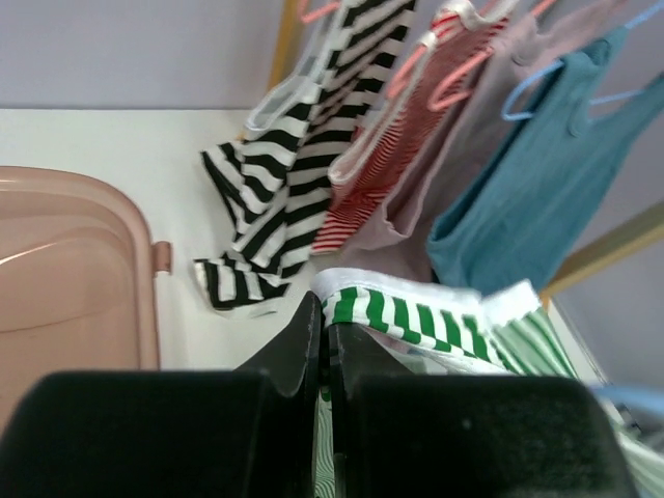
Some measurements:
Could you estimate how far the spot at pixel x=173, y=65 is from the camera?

61.8 centimetres

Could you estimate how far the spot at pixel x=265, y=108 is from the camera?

35.4 centimetres

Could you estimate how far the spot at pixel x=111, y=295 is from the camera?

49.8 centimetres

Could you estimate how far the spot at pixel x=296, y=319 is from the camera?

11.7 centimetres

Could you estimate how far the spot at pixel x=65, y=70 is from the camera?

56.7 centimetres

